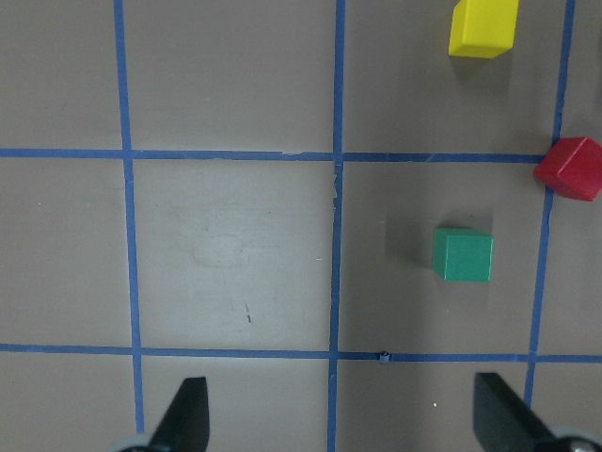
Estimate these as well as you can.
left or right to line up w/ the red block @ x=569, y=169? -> right
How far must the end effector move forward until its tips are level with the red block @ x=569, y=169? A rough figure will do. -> ~11 in
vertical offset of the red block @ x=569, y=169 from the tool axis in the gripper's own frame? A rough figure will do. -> 3 in up
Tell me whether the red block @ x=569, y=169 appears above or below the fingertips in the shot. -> above
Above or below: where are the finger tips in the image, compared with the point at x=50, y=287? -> below
